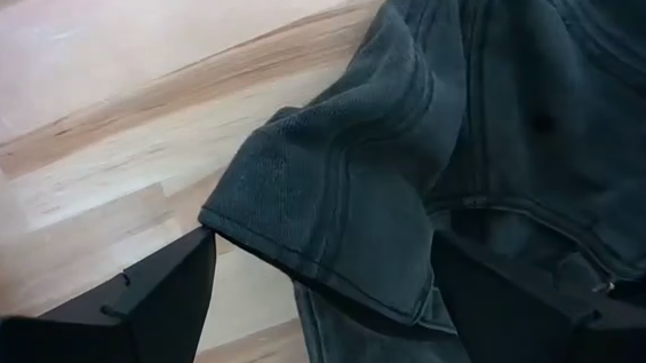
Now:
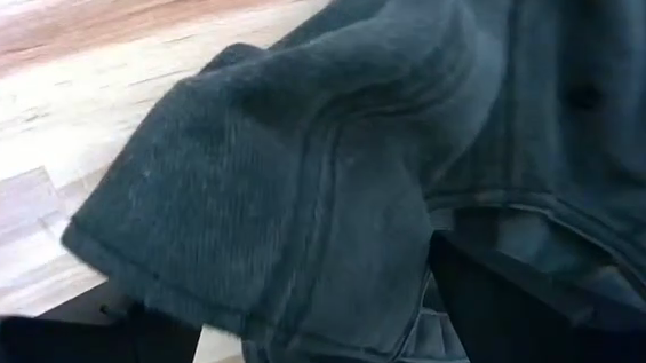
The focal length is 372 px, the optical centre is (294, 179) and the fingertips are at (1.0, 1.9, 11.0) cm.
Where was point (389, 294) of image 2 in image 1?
[403, 265]
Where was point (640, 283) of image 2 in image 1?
[596, 262]
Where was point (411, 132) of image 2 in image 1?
[402, 152]
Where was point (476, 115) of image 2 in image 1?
[445, 139]
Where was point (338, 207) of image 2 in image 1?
[352, 196]
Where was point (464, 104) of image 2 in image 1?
[434, 132]
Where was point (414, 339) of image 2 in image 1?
[430, 309]
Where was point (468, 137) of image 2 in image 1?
[444, 156]
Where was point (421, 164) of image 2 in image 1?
[416, 176]
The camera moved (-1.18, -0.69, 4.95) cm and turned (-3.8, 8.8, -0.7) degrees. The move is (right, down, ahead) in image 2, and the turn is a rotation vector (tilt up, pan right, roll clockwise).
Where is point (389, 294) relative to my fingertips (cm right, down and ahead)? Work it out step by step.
In image 1: (403, 265)
Lens distortion: small
Corrected for the turn = (403, 265) rotated by (3.8, -8.8, 0.7) degrees = (341, 238)
Disparity in y = 238 - 294 = -56 px
Pixels from centre = 238 - 179 = 59 px
Depth = (focal length · move down - pixels from centre · move ahead) / disparity = (372 · (-0.69) - 59 · 4.95) / (-56) = (-256.68 - 292.05) / (-56) = -548.73 / (-56) = 9.8 cm
Right of the camera = (x - centre x) · depth / focal length = (389 - 294) · 9.8 / 372 = 2.5 cm
Down from the camera = (y - centre y) · depth / focal length = (294 - 179) · 9.8 / 372 = 3.0 cm
From the fingertips = (right, down, depth) - fingertips = (2.5, 3.0, 9.8) - (1.0, 1.9, 11.0) = (1.5, 1.1, -1.2) cm
Between the fingers? yes
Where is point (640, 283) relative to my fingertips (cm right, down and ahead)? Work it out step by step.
In image 1: (596, 262)
Lens distortion: small
Corrected for the turn = (596, 262) rotated by (3.8, -8.8, 0.7) degrees = (508, 232)
Disparity in x = 508 - 640 = -132 px
Pixels from centre = 508 - 294 = 214 px
Depth = (focal length · move right - pixels from centre · move ahead) / disparity = (372 · (-1.18) - 214 · 4.95) / (-132) = (-438.96 - 1059.3) / (-132) = -1498.26 / (-132) = 11.4 cm
Right of the camera ≈ 10.8 cm
Down from the camera ≈ 3.2 cm
From the fingertips = (right, down, depth) - fingertips = (10.8, 3.2, 11.4) - (1.0, 1.9, 11.0) = (9.8, 1.3, 0.4) cm
Between the fingers? no
